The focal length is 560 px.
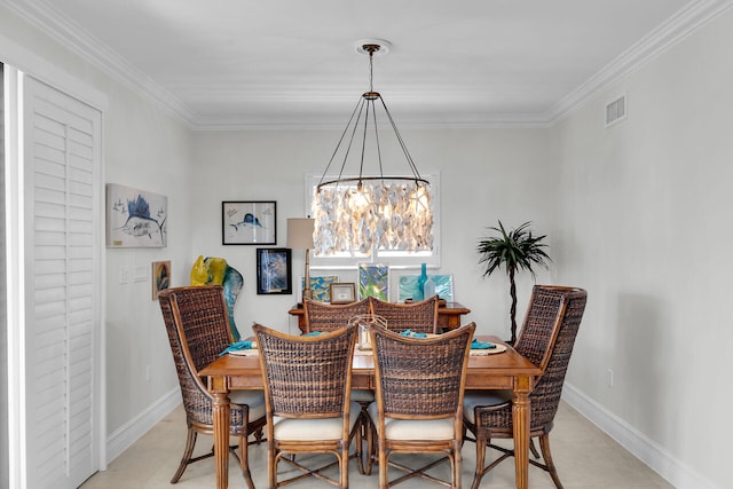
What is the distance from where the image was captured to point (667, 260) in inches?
131

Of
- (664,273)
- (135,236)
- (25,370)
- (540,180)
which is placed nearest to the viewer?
(25,370)

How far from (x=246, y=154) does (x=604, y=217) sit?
325cm

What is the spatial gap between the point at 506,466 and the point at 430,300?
1.20 m

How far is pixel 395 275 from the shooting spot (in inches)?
215

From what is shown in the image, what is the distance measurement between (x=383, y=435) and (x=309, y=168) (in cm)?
321

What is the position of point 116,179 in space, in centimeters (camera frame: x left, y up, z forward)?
(166, 43, 373)

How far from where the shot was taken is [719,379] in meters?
2.83

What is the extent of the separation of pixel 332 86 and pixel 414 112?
104 centimetres

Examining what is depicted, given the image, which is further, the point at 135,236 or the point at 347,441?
the point at 135,236

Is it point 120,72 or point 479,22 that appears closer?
point 479,22

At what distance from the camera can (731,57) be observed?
2.75 m

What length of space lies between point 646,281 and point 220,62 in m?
3.15

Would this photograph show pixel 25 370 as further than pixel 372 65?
No

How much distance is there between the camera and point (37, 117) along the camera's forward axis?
112 inches

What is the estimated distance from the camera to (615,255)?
13.3 feet

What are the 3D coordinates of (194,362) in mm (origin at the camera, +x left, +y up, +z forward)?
(984, -673, 3219)

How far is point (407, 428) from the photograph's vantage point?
279 cm

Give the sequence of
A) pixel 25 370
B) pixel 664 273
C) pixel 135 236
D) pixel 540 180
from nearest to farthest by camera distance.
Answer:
pixel 25 370, pixel 664 273, pixel 135 236, pixel 540 180

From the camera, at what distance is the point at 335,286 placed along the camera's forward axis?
534cm

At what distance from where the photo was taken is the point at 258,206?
544cm

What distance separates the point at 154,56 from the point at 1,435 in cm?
240

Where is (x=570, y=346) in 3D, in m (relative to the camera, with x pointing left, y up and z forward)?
(-1.12, -0.56, 3.08)
